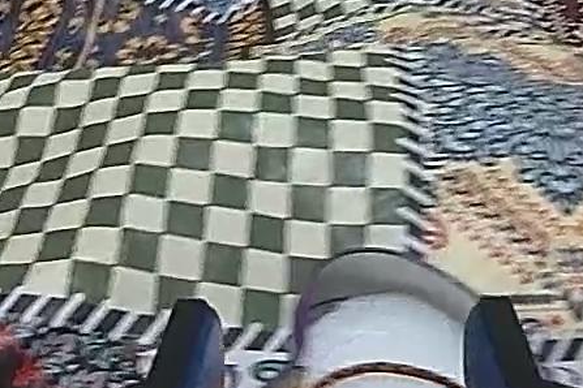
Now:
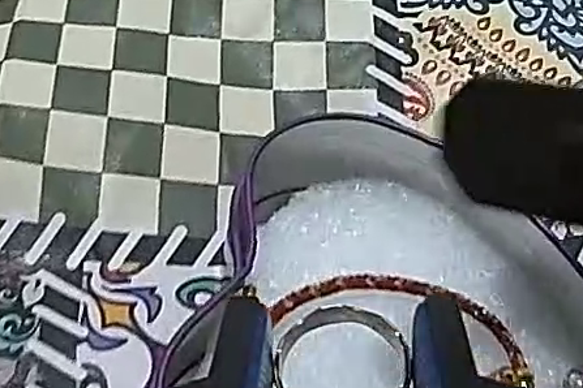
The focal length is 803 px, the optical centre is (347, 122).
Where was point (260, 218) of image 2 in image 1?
[313, 319]
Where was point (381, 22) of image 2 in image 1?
[411, 173]
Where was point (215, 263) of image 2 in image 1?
[280, 350]
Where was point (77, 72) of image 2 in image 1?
[182, 206]
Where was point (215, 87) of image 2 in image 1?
[284, 221]
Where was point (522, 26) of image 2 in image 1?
[523, 176]
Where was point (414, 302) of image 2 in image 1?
[416, 382]
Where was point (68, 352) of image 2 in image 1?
out of view
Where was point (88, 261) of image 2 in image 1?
hidden
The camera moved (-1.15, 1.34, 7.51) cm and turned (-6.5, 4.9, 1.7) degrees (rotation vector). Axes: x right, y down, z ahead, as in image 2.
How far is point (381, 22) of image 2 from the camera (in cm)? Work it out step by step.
Match in image 1: (411, 173)
Lens distortion: small
Corrected for the turn = (411, 173) rotated by (6.5, -4.9, -1.7) degrees = (342, 81)
Shift in y = 81 - 22 = 59 px
Pixels from centre = 81 - 122 = -41 px
Depth = (focal length * move down - pixels from centre * move ahead) / shift = (803 * 1.34 - (-41) * 7.51) / 59 = (1076.02 - (-307.91)) / 59 = 1383.93 / 59 = 23.5 cm
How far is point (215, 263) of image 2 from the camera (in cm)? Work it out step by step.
Match in image 1: (280, 350)
Lens distortion: too large to triangulate
Depth by eye ≈ 19.1 cm
